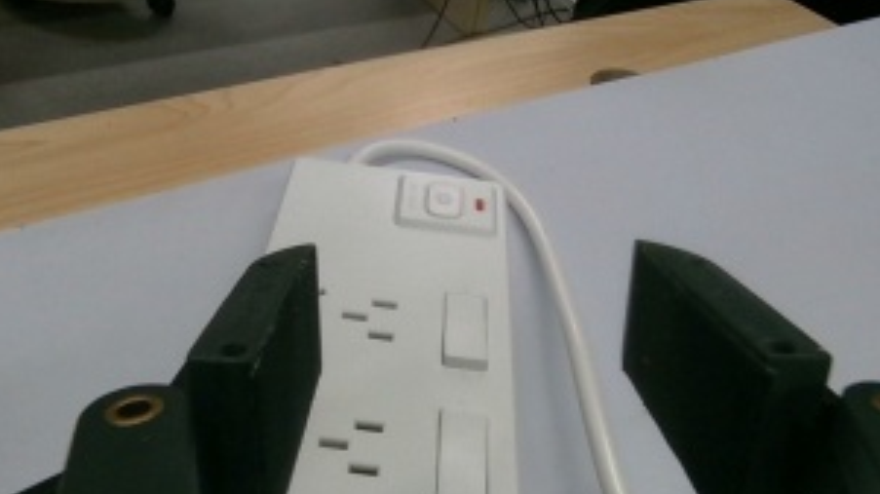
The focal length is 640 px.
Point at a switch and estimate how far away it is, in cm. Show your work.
Position in the image: (463, 425)
Opposite edges: (440, 461), (486, 461)
Apparent size = 486 - 440 = 46 px
Real size ~ 1.3 cm
Distance = focal length * real size / apparent size = 640 * 1.3 / 46 = 18.1 cm
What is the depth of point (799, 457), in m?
0.072
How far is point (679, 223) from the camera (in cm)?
28.9
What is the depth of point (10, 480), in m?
0.181
